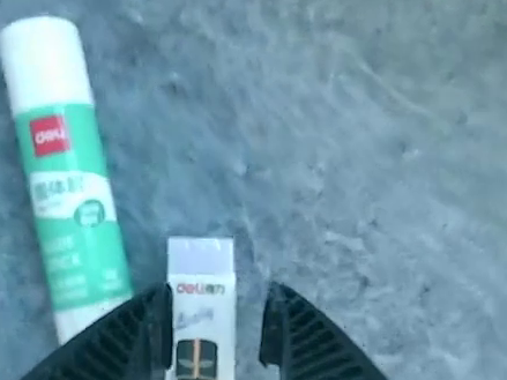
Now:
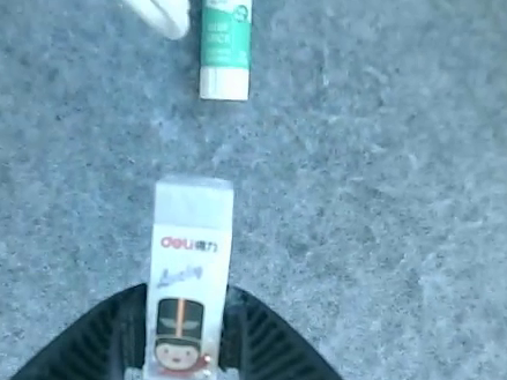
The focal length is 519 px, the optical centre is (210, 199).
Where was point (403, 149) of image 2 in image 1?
[433, 348]
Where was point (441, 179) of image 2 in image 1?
out of view
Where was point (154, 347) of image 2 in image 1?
moved
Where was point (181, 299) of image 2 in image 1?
moved
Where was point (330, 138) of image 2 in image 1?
hidden
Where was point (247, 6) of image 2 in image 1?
[101, 198]
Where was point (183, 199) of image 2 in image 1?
moved
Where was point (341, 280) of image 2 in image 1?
out of view
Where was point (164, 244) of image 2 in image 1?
moved
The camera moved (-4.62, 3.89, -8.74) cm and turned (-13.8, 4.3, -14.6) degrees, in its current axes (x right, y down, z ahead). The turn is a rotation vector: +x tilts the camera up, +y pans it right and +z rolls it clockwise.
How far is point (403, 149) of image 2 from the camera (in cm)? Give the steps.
Match in image 1: (433, 348)
Lens distortion: small
Without the rotation = (433, 348) rotated by (13.8, -4.3, 14.6) degrees = (353, 261)
Shift in y = 261 - 149 = 112 px
Pixels from centre = 261 - 199 = 62 px
Depth = (focal length × move down - pixels from centre × move ahead) / shift = (519 × 3.89 - 62 × (-8.74)) / 112 = (2018.91 - (-541.88)) / 112 = 2560.79 / 112 = 22.9 cm
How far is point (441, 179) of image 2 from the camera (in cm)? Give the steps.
Match in image 1: out of view, so can't triangulate
Depth by eye ≈ 23.5 cm
